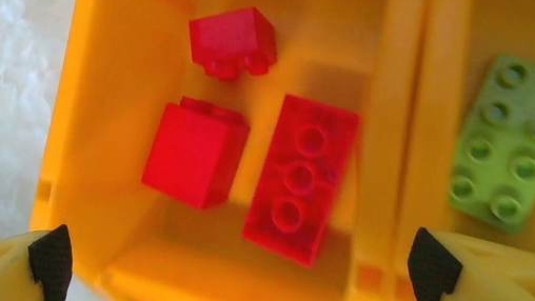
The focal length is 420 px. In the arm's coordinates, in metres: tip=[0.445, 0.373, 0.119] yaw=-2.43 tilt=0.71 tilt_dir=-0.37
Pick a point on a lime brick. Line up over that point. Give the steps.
Lime brick: pixel (510, 143)
Going straight down, the gripper lands at: (312, 211)
Offset right in the picture: about 0.074 m
Offset up in the picture: about 0.026 m
Picture right, in the arm's axes = (cos(yaw), sin(yaw)) = (cos(-2.43), sin(-2.43)) = (-0.757, -0.653)
Picture up, in the arm's axes = (-sin(yaw), cos(yaw)) = (0.653, -0.757)
Move = offset right * picture right + offset up * picture up = 0.074 * (-0.757, -0.653) + 0.026 * (0.653, -0.757) = (-0.039, -0.068) m
New position = tip + move = (0.445, 0.373) + (-0.039, -0.068) = (0.406, 0.305) m
Distance to move = sqrt((-0.039)^2 + (-0.068)^2) = 0.078 m
Lined up to begin with (within 0.02 m)? 0.078 >= 0.02, so no
